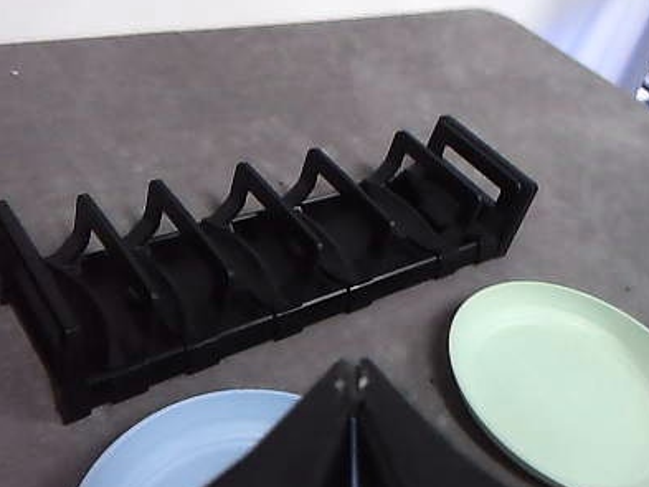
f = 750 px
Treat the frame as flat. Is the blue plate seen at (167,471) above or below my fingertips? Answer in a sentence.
The blue plate seen at (167,471) appears below the fingertips in the frame.
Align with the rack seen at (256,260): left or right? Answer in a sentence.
The rack seen at (256,260) lies to the gripper's left.
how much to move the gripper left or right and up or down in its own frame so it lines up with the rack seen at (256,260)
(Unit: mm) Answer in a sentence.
Aligning the claw with the rack seen at (256,260) in the end effector's frame takes 70 millimeters to the left and 136 millimeters down.
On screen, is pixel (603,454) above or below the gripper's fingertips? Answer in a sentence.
In the image, pixel (603,454) is below the gripper's fingertips.
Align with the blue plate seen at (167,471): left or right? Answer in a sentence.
The blue plate seen at (167,471) lies to the gripper's left.
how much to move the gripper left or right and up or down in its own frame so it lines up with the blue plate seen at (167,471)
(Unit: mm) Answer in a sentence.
The sideways and vertical offset from the gripper's axis to the blue plate seen at (167,471) is 104 millimeters to the left and 202 millimeters down.
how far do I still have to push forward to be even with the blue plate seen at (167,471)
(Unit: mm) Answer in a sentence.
The axial distance from the jaws to the blue plate seen at (167,471) is 235 millimeters.
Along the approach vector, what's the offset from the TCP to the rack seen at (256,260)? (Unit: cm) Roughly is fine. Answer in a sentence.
The gripper's remaining advance to be level with the rack seen at (256,260) is 39 centimeters.
